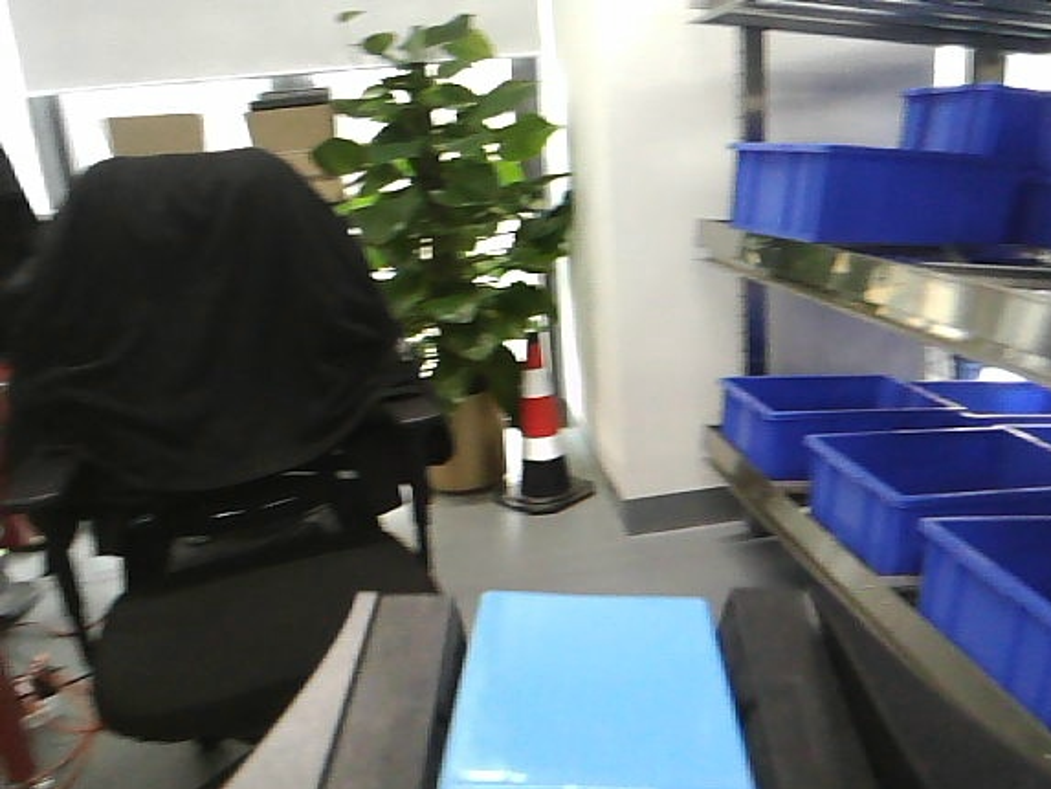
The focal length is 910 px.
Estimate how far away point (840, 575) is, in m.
1.670
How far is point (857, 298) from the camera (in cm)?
150.4
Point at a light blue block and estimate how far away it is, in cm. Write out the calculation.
Location: (597, 762)
Edges: (450, 736), (740, 736)
Size in pixels = 740 - 450 = 290 px
Physical size ≈ 2.7 cm
Distance = focal length × physical size / size in pixels = 910 × 2.7 / 290 = 8.5 cm
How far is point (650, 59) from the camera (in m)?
2.152
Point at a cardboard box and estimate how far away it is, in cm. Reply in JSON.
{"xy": [173, 133], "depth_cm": 257.9}
